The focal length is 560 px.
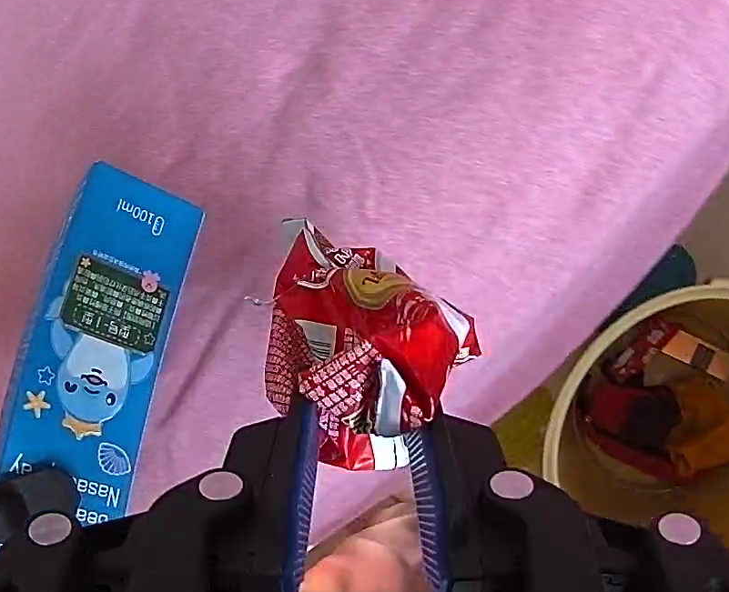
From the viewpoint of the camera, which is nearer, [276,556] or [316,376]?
[276,556]

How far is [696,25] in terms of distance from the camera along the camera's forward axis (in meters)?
0.196

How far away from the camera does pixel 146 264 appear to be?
0.193 meters

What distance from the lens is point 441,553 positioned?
2.82 inches

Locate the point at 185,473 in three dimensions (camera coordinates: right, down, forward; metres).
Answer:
(-0.096, 0.098, 0.283)

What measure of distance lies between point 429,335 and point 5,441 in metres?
0.150

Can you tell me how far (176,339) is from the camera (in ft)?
0.943

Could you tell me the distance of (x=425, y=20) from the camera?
9.21 inches

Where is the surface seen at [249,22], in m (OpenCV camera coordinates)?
(-0.064, -0.151, 0.279)

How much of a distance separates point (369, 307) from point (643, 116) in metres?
0.174

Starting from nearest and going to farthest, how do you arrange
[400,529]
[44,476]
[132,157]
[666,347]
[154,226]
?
1. [44,476]
2. [154,226]
3. [132,157]
4. [666,347]
5. [400,529]

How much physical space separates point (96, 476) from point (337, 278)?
0.117 m

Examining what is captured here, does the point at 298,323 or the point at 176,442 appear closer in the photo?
the point at 298,323

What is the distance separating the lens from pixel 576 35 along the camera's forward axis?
20.9 cm

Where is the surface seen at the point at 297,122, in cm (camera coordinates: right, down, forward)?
(-3.3, -8.5, 26.3)

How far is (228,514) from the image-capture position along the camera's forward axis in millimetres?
75

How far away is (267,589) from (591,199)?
212mm

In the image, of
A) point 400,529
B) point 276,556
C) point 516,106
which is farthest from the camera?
point 400,529

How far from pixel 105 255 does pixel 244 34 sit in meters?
0.163

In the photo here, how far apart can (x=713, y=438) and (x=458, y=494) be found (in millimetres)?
632

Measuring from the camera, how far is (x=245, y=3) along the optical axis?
0.281 metres

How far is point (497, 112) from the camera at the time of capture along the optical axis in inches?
8.82

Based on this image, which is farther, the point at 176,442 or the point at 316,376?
the point at 176,442
